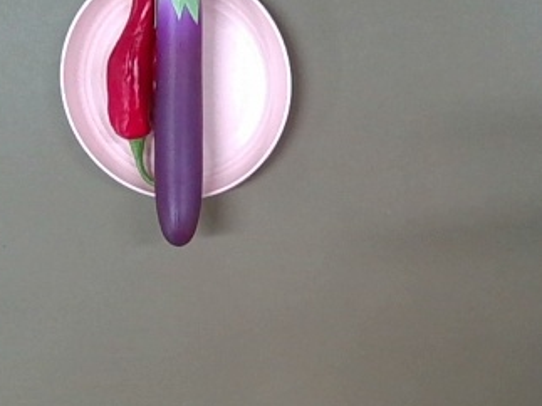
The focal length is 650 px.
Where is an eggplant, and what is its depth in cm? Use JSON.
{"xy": [180, 26], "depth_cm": 50.8}
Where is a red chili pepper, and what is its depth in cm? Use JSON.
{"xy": [131, 64], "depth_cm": 52.9}
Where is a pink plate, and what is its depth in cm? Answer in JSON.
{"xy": [247, 61], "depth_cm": 56.3}
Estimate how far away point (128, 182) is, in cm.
57.5
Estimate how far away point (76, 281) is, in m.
0.63
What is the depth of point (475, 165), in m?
0.58
